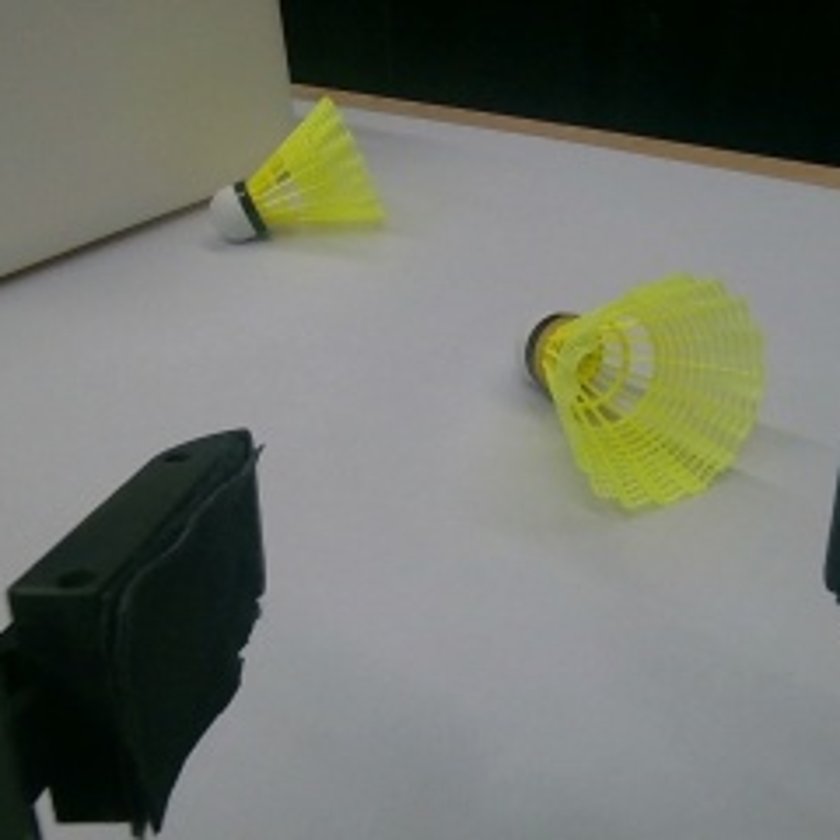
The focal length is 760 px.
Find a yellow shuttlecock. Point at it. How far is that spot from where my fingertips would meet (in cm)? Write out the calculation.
Where the fingertips would meet: at (542, 464), depth ≈ 11.2 cm
Yellow shuttlecock: at (645, 365), depth ≈ 25.5 cm
Ahead = object depth - fingertip depth = 25.5 - 11.2 = 14.3 cm
Right of the fingertips ≈ 4.6 cm
Down from the fingertips ≈ -2.5 cm
Straight-line distance = √(ahead² + right² + down²) = √(14.3² + 4.6² + (-2.5)²) = 15.2 cm
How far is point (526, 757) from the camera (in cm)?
15.5
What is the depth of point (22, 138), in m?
0.328
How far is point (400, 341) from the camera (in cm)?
29.4
